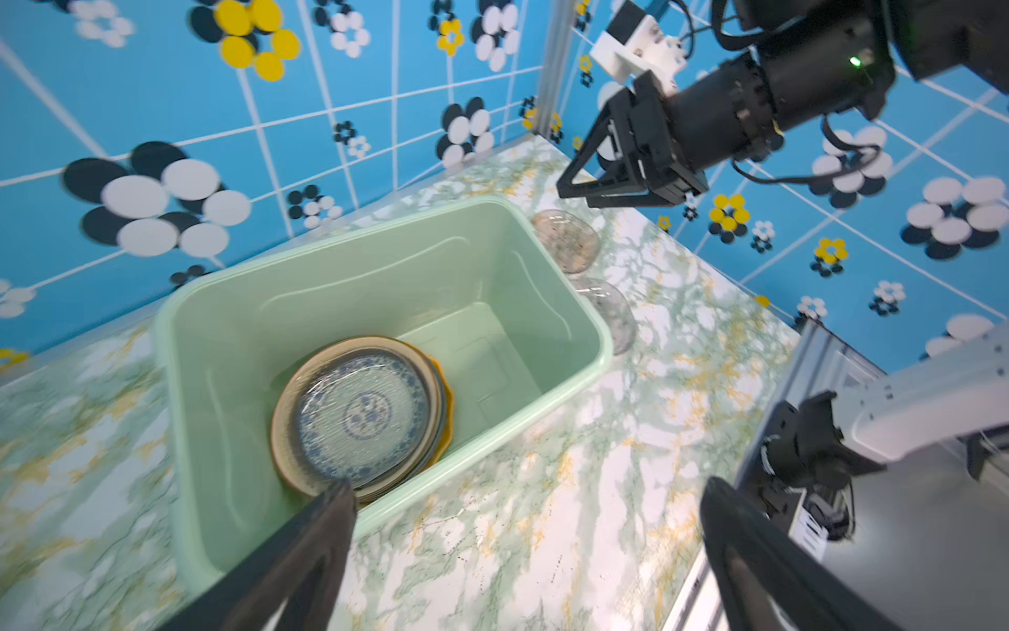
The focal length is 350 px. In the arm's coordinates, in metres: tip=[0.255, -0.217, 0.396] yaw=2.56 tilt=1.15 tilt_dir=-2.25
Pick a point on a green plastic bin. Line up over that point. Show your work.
Green plastic bin: pixel (446, 279)
Going straight down, the gripper lands at: (446, 570)
Gap right in the image ≈ -0.044 m
Gap up in the image ≈ 0.306 m
Image right, in the arm's axes = (cos(yaw), sin(yaw)) = (cos(2.56), sin(2.56)) = (-0.836, 0.549)
Image up, in the arm's axes = (-sin(yaw), cos(yaw)) = (-0.549, -0.836)
Move = gap right · image right + gap up · image up = -0.044 · (-0.836, 0.549) + 0.306 · (-0.549, -0.836) = (-0.131, -0.280) m
Goal = tip + move = (0.255, -0.217) + (-0.131, -0.280) = (0.124, -0.497) m
Distance to move = √((-0.131)² + (-0.280)²) = 0.309 m
Lined up to begin with (within 0.02 m)? 0.309 ≥ 0.02, so no
